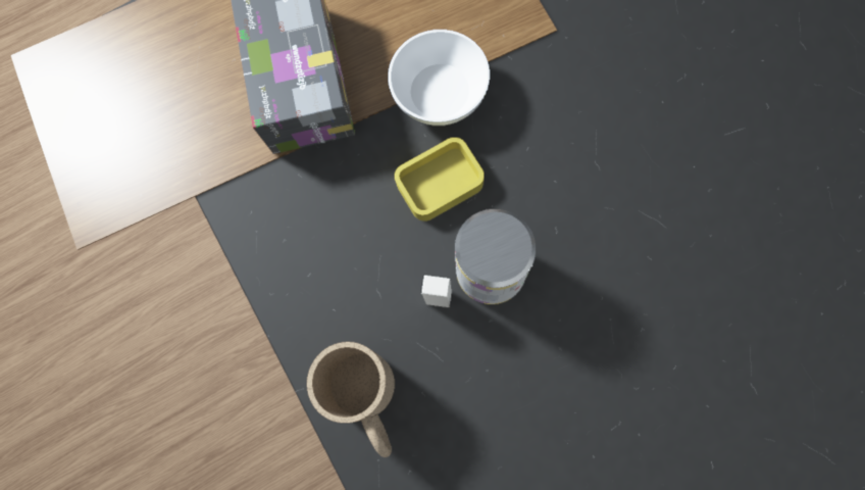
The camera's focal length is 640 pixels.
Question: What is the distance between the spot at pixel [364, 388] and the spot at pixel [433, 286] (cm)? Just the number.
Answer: 13.6

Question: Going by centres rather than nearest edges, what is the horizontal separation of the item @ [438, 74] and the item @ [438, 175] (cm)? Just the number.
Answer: 10.9

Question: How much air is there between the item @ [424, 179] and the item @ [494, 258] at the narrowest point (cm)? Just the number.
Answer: 4.6

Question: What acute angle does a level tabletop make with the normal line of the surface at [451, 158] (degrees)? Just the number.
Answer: 90

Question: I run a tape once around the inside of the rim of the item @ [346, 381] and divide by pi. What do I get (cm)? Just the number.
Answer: 6.3

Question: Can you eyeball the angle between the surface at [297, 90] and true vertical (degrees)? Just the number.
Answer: 90

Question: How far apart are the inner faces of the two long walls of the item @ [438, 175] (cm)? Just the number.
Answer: 5.3

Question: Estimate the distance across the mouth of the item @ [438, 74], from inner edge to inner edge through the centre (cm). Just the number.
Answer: 10.6

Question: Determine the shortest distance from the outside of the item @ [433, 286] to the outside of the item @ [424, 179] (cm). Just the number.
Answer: 7.6

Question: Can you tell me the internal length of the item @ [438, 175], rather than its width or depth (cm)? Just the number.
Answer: 7.7

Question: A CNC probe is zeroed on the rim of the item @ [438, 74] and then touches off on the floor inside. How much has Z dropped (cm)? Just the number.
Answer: 3.6

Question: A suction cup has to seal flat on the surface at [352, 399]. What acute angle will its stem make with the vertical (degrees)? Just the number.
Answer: 0

